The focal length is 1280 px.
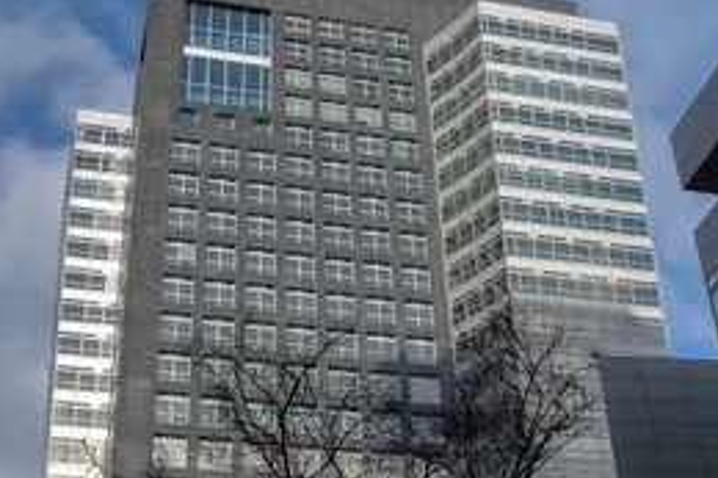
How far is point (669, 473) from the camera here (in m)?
51.3

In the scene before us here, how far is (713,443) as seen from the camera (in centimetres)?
5271

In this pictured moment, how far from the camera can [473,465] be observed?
23.3 meters

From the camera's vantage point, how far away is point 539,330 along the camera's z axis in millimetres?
74271

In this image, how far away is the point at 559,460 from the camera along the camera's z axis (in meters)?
74.9

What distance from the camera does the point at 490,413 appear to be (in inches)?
963

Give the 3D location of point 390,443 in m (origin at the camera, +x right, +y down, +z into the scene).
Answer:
(0.61, 3.85, 24.40)

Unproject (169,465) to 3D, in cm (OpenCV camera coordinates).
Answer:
(-1148, 1374, 7879)

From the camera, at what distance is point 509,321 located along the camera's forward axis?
24030 millimetres

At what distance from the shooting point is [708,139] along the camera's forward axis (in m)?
45.5

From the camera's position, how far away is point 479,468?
2541 centimetres
